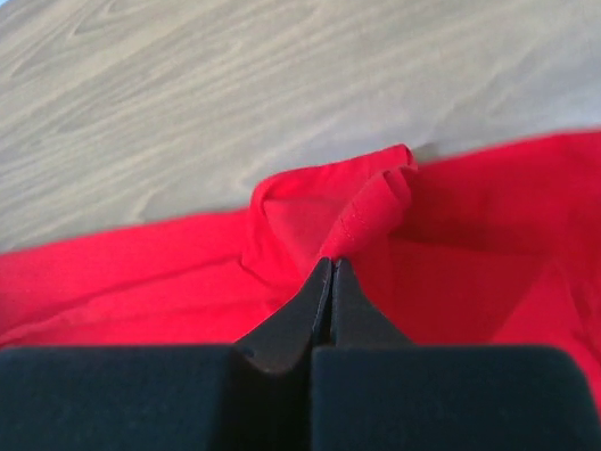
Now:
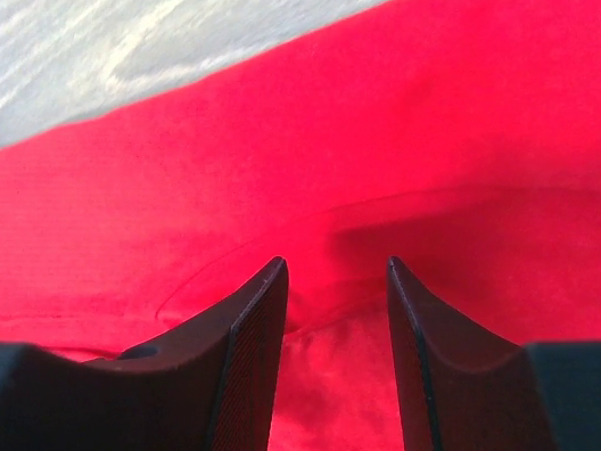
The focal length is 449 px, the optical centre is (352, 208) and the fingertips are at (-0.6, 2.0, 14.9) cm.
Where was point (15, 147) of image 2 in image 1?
[161, 223]
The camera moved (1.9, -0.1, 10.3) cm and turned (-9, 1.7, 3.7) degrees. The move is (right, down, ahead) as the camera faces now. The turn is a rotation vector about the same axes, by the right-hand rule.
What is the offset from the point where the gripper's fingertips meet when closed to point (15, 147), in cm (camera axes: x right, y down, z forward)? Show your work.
Same point in image 1: (161, 223)
Lens distortion: small
With the camera's turn undone = (161, 223) rotated by (9, -1.7, -3.7) degrees = (143, 165)
Disparity in x = 143 - 15 = 128 px
Pixels from centre = 143 - 352 = -209 px
Depth = (focal length * move right - pixels from centre * move ahead) / disparity = (449 * 1.9 - (-209) * 10.3) / 128 = (853.1 - (-2152.7)) / 128 = 3005.8 / 128 = 23.5 cm
Right of the camera ~ -18.0 cm
Down from the camera ~ -3.2 cm
Offset = (right, down, depth) - fingertips = (-18.0, -3.2, 23.5) - (-0.6, 2.0, 14.9) = (-17.4, -5.2, 8.6) cm
Between the fingers? no
